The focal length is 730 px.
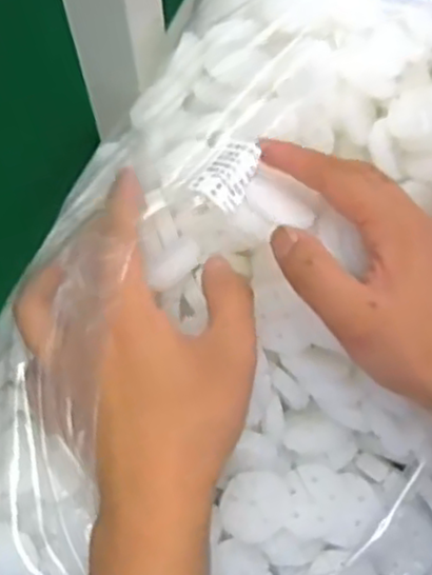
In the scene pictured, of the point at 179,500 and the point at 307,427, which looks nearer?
the point at 179,500

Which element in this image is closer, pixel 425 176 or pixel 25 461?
pixel 25 461

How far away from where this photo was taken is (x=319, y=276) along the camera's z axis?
0.33 m

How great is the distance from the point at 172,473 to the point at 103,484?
0.04 metres

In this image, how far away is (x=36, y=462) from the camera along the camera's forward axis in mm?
366

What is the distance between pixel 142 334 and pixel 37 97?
0.51 meters

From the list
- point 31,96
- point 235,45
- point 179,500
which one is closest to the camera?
point 179,500

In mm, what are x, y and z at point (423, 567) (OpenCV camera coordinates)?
(111, 151, 376)

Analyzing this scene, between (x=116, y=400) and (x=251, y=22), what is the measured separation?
23.5 centimetres

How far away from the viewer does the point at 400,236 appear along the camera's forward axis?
35.0 centimetres

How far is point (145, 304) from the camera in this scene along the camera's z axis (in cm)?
33.7

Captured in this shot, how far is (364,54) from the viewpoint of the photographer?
1.420 ft

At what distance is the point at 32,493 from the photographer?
370 mm

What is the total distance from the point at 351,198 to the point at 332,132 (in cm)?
8.9

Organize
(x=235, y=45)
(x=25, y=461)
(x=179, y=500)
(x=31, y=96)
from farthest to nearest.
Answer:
(x=31, y=96) > (x=235, y=45) > (x=25, y=461) > (x=179, y=500)

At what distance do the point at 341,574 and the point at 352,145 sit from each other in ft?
0.81

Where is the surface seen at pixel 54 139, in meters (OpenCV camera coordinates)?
(-0.165, -0.150, 0.776)

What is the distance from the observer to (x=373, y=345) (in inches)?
13.03

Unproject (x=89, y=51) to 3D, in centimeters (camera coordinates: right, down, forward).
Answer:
(-7.3, -13.7, 44.2)

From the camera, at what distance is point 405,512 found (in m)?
0.37

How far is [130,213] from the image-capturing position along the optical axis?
37.8 centimetres

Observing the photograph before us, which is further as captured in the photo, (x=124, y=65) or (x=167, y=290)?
(x=124, y=65)

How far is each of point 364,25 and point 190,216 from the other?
0.16m
